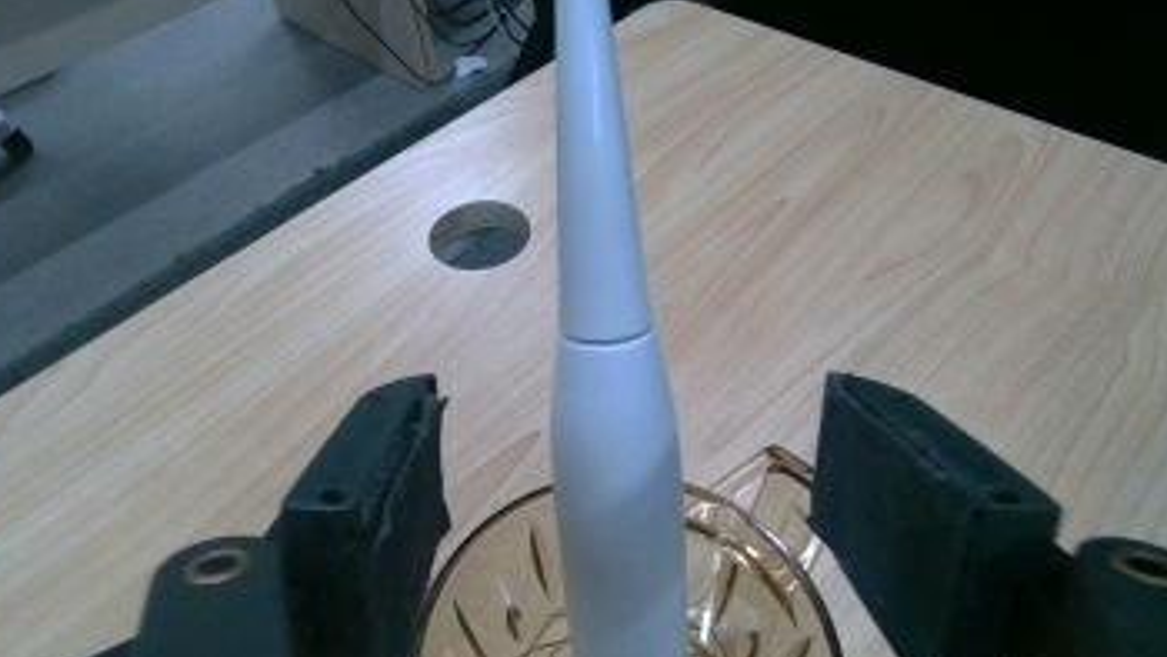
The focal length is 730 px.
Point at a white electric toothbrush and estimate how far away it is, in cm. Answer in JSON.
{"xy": [615, 415], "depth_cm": 11.7}
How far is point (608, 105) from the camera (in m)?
0.096
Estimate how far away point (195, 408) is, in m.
0.298
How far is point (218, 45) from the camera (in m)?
1.731
